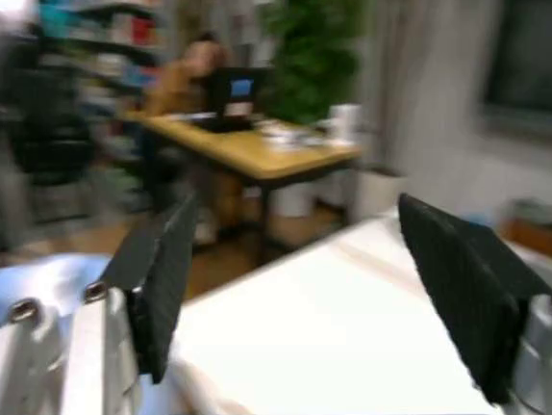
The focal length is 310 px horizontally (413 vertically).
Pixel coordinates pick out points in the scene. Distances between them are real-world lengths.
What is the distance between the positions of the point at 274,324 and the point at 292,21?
236.6cm

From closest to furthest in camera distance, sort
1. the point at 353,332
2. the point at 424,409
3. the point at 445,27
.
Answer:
the point at 424,409 → the point at 353,332 → the point at 445,27

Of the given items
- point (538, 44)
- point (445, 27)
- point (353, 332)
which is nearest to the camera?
point (353, 332)

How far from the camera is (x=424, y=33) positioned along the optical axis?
2.362 metres

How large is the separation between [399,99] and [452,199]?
0.707 metres

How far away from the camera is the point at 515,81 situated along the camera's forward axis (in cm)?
192.1

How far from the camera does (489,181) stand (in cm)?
219.2

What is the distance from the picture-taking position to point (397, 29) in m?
2.372

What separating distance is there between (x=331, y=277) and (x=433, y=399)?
0.232m

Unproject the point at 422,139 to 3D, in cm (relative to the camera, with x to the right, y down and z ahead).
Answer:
(115.8, -40.3, 247.4)

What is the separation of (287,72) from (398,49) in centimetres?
86.7

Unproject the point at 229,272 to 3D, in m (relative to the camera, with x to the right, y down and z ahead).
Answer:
(-0.312, 0.330, 2.090)

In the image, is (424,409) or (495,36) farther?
(495,36)

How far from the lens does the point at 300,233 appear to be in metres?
2.676

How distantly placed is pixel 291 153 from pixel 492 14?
1.643m

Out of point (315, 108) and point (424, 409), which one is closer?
point (424, 409)

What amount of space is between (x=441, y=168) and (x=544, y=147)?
1.953 ft

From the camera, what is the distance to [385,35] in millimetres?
2447

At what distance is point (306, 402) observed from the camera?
0.365 m

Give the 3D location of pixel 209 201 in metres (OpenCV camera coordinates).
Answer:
(-0.461, -0.030, 2.149)

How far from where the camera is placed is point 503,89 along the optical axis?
6.456 ft

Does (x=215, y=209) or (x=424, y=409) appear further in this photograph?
(x=215, y=209)

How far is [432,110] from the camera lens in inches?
94.41
